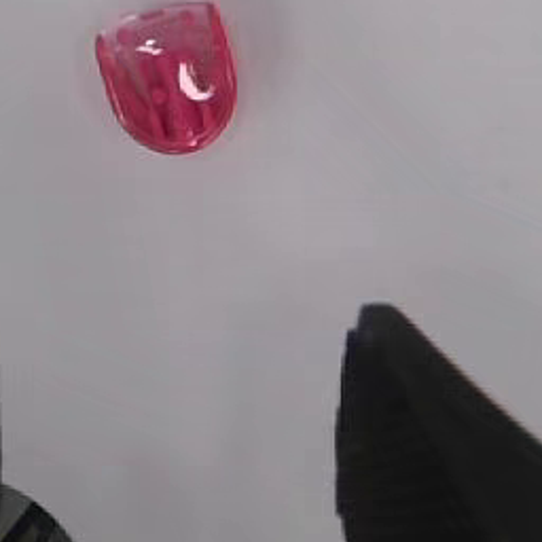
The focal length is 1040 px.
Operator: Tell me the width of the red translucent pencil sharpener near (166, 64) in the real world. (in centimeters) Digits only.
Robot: 3.6
